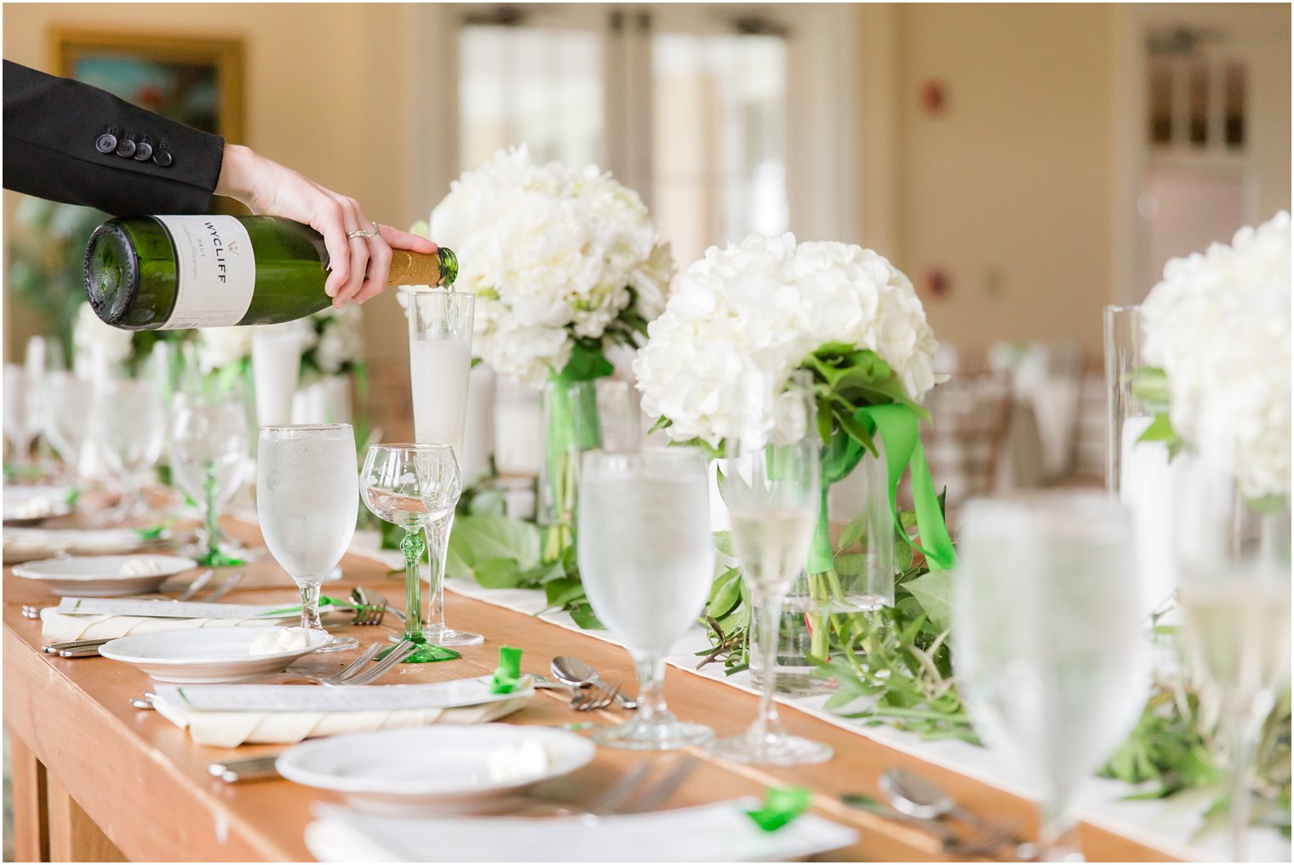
Seen from the camera, the white dinner plate at column 428, row 765 lies at a depth of 1.2 m.
Relative to the camera, the green champagne bottle at column 223, row 271 sits at a depth of 1.6 m.
From where the picture was taken, the wine glass at column 771, row 539 is about 1.2 m away.
The camera depth at the folded white napkin at column 317, row 721 is 1.3 m.
